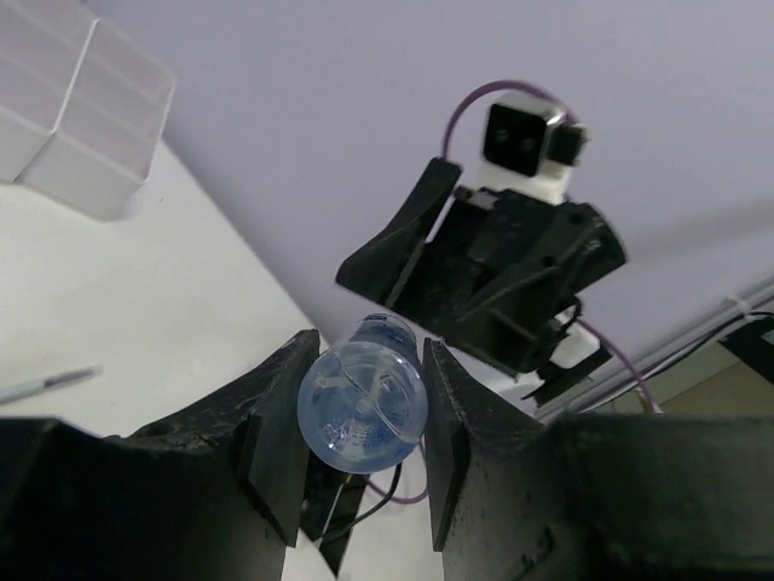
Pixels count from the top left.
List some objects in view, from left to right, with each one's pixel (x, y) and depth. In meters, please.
1. silver pen: [9, 393], 0.326 m
2. clear plastic container: [44, 42], 0.443 m

